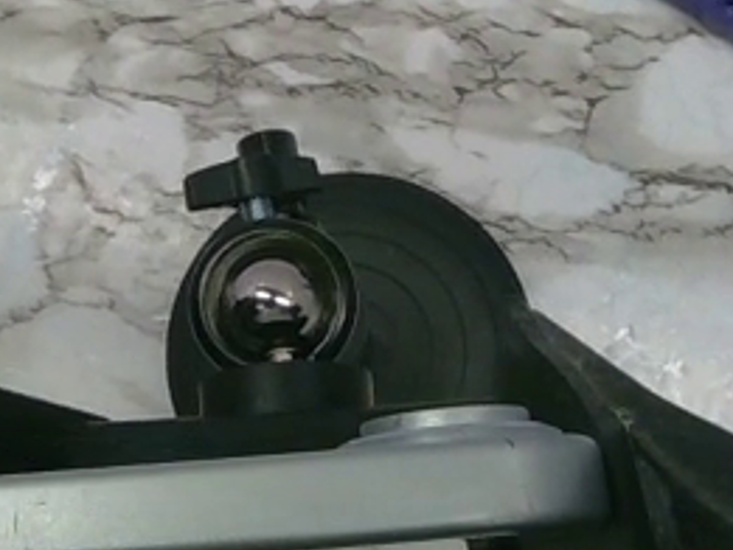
What's the distance from my viewpoint to the spot at pixel [537, 175] in metres? Roughly 0.355 m
What's the distance from my viewpoint to the spot at pixel [290, 531] in metres? Roughly 0.091 m
What's the distance from my viewpoint to the spot at pixel [579, 430] in metres? Roughly 0.110 m
What's the distance from my viewpoint to the spot at pixel [158, 32] in metres? Roughly 0.366 m
What's the distance from my viewpoint to the spot at pixel [554, 21] in metres? Roughly 0.361 m
What's the distance from my viewpoint to the spot at pixel [245, 394] in metres? Roughly 0.158 m
depth from camera for the spot at pixel [383, 37]
In metres, please. Roughly 0.362 m
